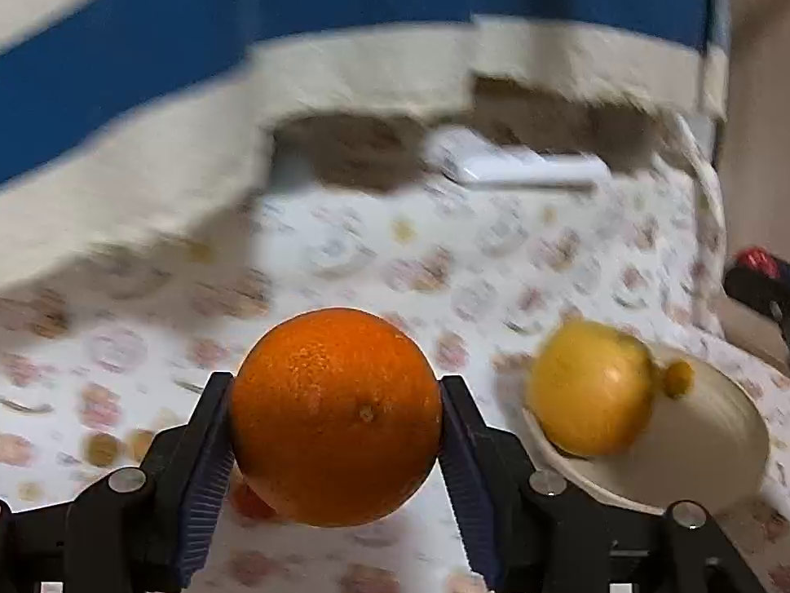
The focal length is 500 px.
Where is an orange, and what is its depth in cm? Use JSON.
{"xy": [336, 409], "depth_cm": 9.5}
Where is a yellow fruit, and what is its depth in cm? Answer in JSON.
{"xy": [589, 390], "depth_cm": 25.0}
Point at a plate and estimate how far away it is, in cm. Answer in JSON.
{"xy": [703, 445], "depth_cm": 26.6}
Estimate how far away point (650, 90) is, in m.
0.290
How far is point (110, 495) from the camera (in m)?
0.068
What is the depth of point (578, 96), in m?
0.308
